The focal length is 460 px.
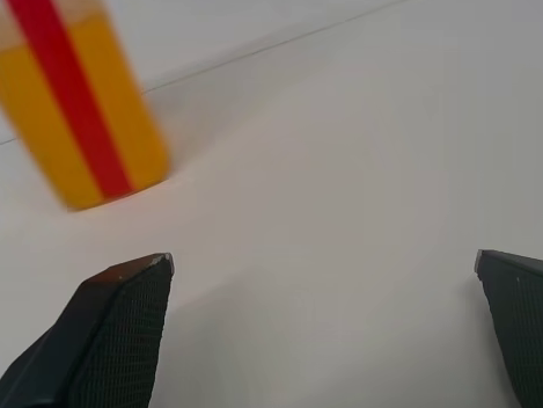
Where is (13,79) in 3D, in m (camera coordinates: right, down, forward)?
(-0.079, -0.038, 0.145)

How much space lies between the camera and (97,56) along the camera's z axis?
0.149m

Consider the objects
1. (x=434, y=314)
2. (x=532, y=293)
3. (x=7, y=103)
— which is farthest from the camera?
(x=7, y=103)

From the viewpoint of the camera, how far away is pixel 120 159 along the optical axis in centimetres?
16.9

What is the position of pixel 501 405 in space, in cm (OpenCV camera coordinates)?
(4.6, 4.0, 8.8)

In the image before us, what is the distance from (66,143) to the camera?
16.0cm

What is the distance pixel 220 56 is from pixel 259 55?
2.4 cm

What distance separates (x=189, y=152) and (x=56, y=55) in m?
0.063

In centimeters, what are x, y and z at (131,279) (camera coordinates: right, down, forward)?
(-2.4, 1.3, 7.9)

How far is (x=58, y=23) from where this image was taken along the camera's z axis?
0.141 m

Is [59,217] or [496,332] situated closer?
[496,332]

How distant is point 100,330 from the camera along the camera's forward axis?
2.61 inches

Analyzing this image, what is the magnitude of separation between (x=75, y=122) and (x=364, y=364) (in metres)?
0.121

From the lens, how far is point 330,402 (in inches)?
3.79

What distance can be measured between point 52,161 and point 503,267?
0.144 m

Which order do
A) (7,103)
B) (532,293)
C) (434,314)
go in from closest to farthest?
(532,293) < (434,314) < (7,103)

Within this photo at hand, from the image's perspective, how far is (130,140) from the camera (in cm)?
16.7

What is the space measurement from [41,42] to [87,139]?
0.109 ft

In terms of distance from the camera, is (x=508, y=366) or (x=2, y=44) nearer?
(x=508, y=366)

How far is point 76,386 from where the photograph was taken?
60 mm

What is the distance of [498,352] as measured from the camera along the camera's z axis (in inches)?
3.82

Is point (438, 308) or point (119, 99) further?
point (119, 99)

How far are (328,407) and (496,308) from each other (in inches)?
1.62
